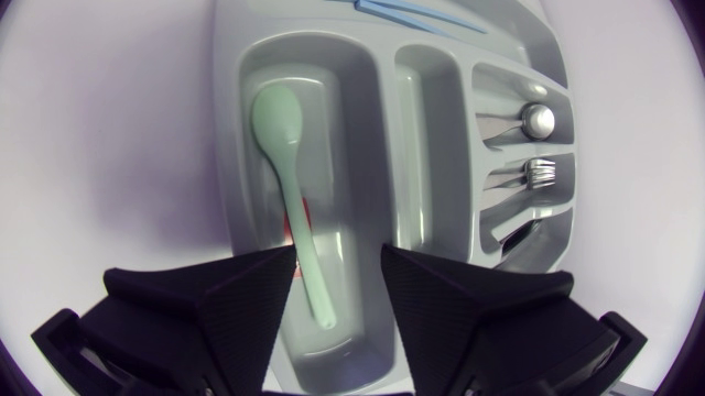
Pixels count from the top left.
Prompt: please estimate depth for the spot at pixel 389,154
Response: The camera is separated from the spot at pixel 389,154 by 10.3 centimeters.

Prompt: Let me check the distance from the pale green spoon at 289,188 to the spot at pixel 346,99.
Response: The pale green spoon at 289,188 and the spot at pixel 346,99 sit about 5.2 centimeters from each other.

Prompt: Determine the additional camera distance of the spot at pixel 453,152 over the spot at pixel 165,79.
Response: The spot at pixel 453,152 sits deeper in the scene than the spot at pixel 165,79, by 3.3 centimeters.

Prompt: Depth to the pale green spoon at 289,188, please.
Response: The distance between the lens and the pale green spoon at 289,188 is 11.9 centimeters.

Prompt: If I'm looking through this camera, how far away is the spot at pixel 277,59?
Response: The z-distance from the camera to the spot at pixel 277,59 is 9.9 centimeters.

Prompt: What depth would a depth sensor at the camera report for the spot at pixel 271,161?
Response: The camera is separated from the spot at pixel 271,161 by 11.5 centimeters.

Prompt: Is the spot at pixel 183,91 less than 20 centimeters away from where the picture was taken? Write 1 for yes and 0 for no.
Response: 1

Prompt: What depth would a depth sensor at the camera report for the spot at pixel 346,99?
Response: The camera is separated from the spot at pixel 346,99 by 11.8 centimeters.

